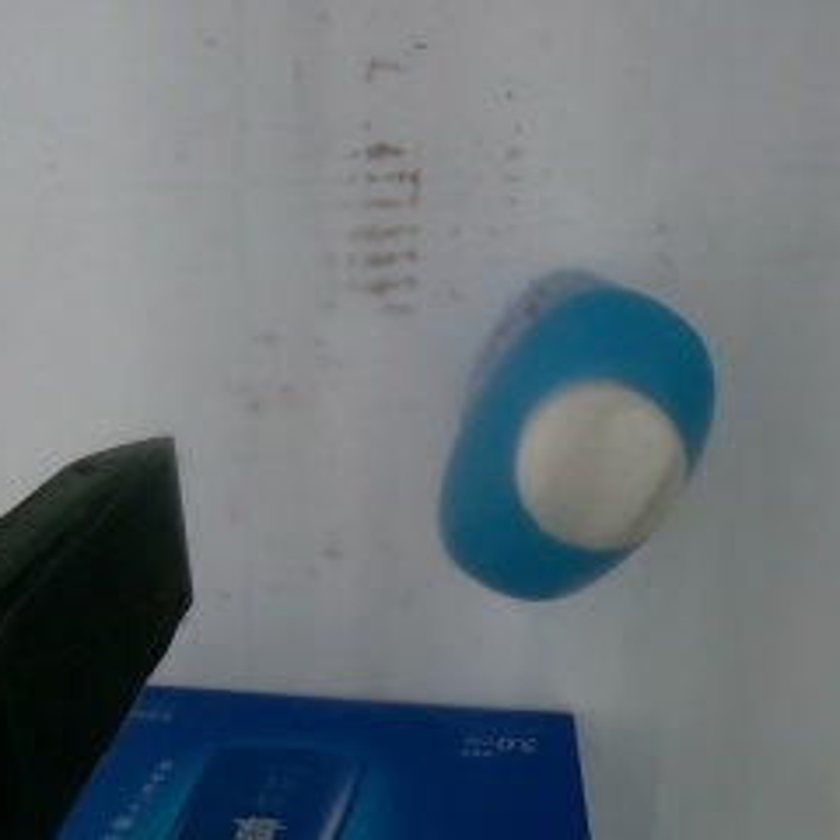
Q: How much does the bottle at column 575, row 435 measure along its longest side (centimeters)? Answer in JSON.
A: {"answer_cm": 7.9}
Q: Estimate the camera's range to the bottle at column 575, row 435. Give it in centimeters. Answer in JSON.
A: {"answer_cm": 14.5}
